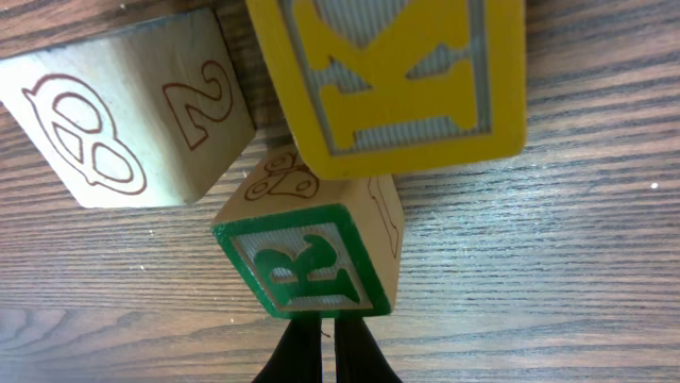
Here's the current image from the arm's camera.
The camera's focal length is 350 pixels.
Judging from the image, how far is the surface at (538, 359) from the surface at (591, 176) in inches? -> That's roughly 2.9in.
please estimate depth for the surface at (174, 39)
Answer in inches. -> It's about 2.4in away.
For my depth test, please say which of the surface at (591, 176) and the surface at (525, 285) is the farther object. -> The surface at (525, 285) is farther.
